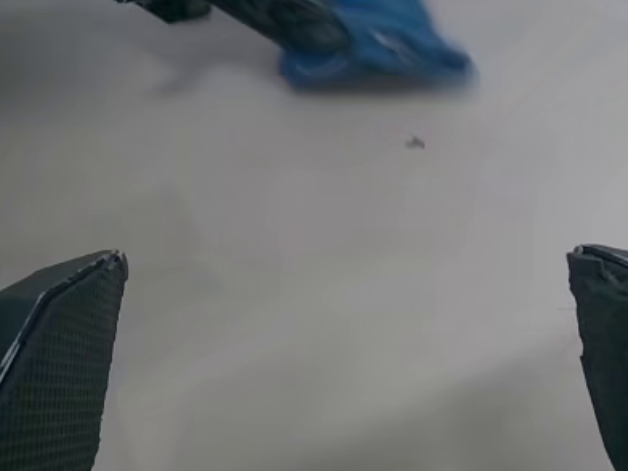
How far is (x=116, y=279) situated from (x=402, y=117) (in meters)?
0.200

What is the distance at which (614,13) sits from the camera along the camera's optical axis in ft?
1.129

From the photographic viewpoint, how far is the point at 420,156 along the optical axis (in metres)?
0.259

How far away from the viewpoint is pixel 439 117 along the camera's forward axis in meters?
0.276

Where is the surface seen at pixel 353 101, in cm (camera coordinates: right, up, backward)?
(1.7, 6.0, -28.2)

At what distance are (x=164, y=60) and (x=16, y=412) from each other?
10.23 inches

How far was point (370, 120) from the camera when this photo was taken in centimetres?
27.3

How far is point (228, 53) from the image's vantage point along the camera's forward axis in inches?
11.95

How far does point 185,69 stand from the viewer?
0.293 meters

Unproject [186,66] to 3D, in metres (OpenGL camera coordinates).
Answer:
(-0.061, 0.081, -0.295)

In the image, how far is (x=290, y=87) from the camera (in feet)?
0.945

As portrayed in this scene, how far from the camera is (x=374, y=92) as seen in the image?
28.7cm

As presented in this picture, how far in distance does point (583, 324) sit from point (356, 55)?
0.674 feet

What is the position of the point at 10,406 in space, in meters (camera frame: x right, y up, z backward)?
(-0.030, -0.017, -0.062)

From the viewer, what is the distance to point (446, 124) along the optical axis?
10.74 inches
